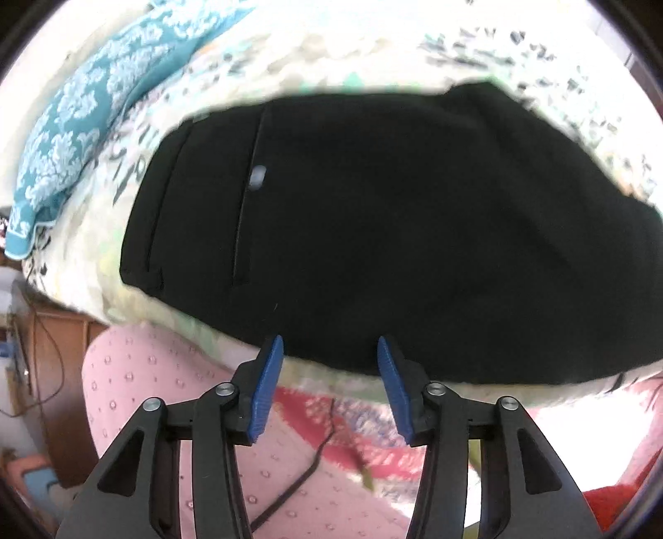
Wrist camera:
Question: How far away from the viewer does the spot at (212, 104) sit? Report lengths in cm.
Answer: 23.9 cm

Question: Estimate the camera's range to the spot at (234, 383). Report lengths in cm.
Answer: 7.7 cm

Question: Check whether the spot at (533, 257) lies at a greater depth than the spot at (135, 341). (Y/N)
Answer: N

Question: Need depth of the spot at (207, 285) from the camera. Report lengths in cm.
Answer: 13.9 cm

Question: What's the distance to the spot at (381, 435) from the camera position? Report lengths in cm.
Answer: 52.7 cm

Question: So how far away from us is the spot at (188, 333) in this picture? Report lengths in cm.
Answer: 17.1 cm

